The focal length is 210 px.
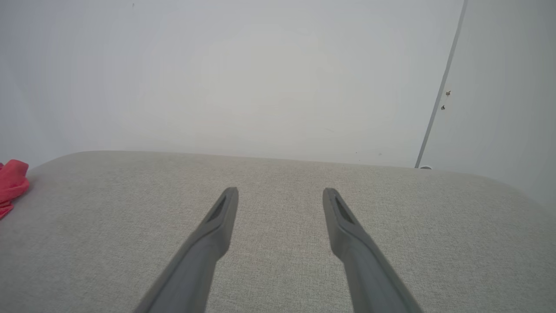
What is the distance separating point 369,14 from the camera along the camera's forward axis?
46.9 centimetres

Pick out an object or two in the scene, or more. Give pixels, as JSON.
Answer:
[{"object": "garment", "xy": [11, 182]}]

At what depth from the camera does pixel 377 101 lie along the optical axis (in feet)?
1.783

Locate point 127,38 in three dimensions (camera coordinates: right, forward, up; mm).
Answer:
(-402, 570, 315)

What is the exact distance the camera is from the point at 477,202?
1.074ft

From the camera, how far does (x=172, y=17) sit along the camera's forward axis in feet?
1.732

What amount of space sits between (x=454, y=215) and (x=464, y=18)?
0.485 metres

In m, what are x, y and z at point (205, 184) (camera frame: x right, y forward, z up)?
(-0.122, 0.369, -0.049)

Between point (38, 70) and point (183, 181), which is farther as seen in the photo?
point (38, 70)

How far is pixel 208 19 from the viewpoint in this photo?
0.518 meters

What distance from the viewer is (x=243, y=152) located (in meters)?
0.666

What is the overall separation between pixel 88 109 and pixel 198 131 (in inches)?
15.75

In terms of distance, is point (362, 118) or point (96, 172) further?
point (362, 118)

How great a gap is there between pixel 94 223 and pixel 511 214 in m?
0.594

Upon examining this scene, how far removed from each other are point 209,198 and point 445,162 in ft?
2.232

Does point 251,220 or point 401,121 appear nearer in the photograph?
point 251,220

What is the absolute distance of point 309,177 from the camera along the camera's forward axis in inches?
15.25

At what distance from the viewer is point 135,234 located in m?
0.272
